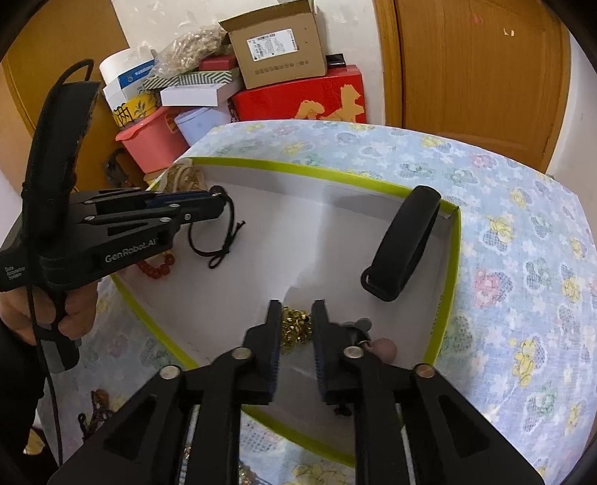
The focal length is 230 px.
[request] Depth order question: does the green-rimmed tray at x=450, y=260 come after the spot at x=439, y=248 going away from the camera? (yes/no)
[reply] No.
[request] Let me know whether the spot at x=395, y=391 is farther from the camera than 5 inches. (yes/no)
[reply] No.
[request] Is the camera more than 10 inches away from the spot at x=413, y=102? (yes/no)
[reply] Yes.
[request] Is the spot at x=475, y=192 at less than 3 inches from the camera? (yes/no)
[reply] No.
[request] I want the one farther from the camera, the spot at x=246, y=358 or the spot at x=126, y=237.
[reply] spot at x=126, y=237
